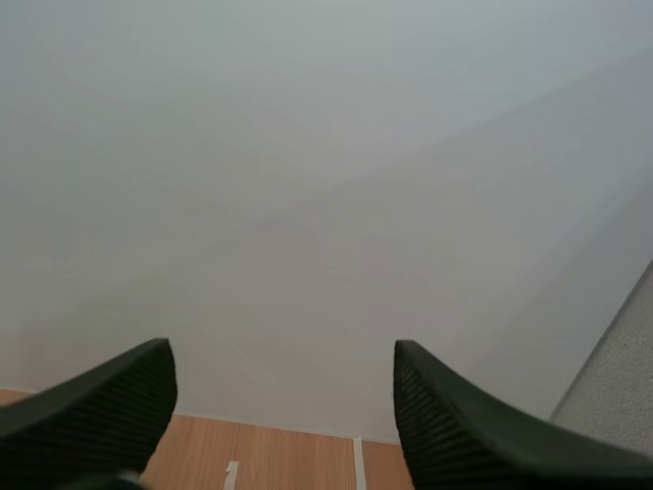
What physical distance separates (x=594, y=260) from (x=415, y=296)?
202mm

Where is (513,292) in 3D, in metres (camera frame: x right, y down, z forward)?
(0.212, 0.050, 0.451)

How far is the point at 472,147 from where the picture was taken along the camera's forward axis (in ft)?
1.228

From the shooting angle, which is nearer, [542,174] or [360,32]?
[360,32]

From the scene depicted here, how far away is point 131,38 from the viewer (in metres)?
0.322

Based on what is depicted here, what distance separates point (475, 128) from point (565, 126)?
0.285 feet

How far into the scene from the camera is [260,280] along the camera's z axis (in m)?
0.434

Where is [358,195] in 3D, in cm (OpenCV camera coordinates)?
(2.9, -5.3, 39.2)

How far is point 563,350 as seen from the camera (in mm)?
493

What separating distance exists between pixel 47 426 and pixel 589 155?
455 millimetres

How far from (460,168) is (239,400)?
0.394 metres

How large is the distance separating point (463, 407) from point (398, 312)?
1.286ft

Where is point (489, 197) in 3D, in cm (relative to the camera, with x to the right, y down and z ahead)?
(16.2, -5.2, 39.8)

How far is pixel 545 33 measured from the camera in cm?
33.4

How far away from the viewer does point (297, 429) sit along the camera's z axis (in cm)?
54.4

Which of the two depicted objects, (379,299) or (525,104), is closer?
(525,104)

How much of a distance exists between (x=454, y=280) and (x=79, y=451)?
41.3 centimetres

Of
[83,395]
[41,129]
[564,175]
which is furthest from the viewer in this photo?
[564,175]

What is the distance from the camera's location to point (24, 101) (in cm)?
34.1

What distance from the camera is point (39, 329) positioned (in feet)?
1.503

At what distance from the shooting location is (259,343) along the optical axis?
0.474 meters

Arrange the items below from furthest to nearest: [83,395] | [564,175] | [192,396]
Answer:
1. [192,396]
2. [564,175]
3. [83,395]

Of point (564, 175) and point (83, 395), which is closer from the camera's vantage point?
point (83, 395)
